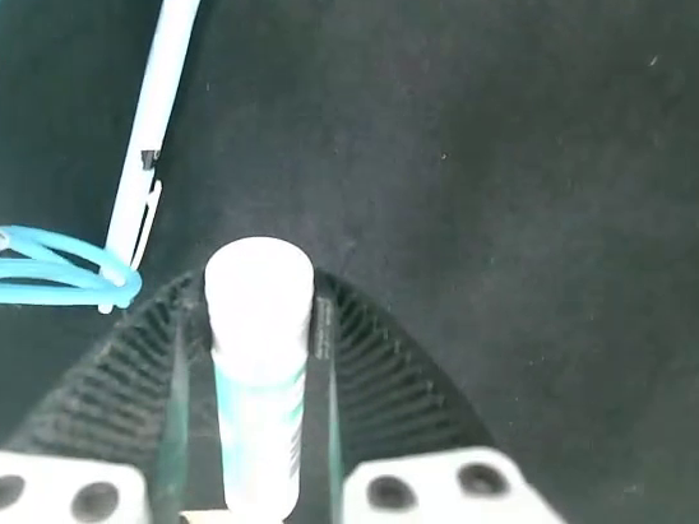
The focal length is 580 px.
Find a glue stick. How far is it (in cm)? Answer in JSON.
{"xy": [258, 346], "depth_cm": 11.9}
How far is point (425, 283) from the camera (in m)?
0.231
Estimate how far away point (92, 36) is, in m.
0.201
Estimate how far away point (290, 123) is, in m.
0.210
